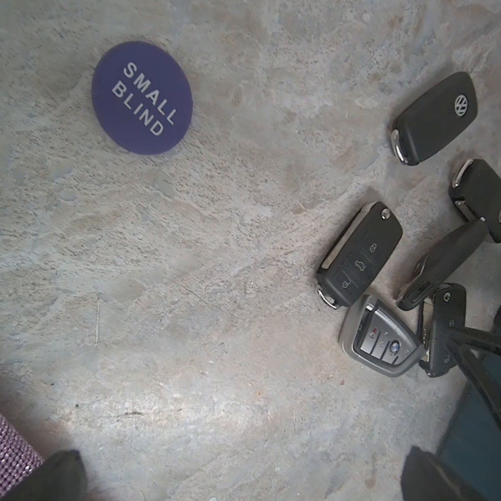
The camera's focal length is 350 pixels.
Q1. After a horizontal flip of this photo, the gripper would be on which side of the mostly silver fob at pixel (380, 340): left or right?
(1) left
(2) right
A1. (2)

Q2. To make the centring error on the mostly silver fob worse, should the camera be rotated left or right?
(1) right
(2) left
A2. (2)

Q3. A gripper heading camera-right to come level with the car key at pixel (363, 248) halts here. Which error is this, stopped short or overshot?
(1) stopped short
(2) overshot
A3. (1)

